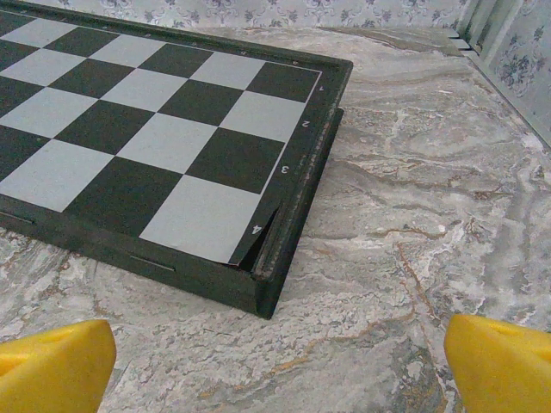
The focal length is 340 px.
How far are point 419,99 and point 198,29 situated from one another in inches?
9.65

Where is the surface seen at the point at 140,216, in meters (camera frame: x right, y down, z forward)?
(-0.060, 0.004, 0.148)

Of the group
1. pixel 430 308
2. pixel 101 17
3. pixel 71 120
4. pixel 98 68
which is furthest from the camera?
pixel 101 17

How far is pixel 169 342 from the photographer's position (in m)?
0.15

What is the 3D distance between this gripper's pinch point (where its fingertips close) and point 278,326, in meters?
0.07

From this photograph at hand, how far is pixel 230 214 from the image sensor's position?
0.489 ft

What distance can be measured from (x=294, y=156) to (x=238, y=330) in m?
0.09

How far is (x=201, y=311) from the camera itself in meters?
0.16

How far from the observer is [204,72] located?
226 mm

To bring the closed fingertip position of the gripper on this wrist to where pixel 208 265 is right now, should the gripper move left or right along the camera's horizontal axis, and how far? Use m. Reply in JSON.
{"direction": "left", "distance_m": 0.028}

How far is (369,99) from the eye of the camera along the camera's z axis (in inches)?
11.22

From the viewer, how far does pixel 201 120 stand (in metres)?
0.19

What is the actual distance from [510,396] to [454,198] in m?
0.17

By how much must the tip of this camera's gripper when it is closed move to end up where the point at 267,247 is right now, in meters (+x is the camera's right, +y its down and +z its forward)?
(-0.005, -0.019, 0.043)

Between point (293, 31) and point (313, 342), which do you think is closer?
point (313, 342)

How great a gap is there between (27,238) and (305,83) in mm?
190

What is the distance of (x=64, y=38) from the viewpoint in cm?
25.3

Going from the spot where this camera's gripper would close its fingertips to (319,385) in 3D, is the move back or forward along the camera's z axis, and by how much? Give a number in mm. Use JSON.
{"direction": "forward", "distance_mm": 50}

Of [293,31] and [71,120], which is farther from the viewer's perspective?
[293,31]

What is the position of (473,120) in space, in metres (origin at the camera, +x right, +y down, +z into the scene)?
(0.160, -0.070, 0.271)

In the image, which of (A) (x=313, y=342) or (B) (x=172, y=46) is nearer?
(A) (x=313, y=342)

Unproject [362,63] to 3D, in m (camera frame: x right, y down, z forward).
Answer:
(0.083, -0.139, 0.324)

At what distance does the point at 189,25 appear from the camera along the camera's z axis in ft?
1.25

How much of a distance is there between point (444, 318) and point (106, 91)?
0.23 meters

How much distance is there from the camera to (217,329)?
0.16 m

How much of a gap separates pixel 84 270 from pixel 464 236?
0.697 feet

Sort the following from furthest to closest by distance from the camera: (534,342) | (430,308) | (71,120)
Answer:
(71,120) → (430,308) → (534,342)
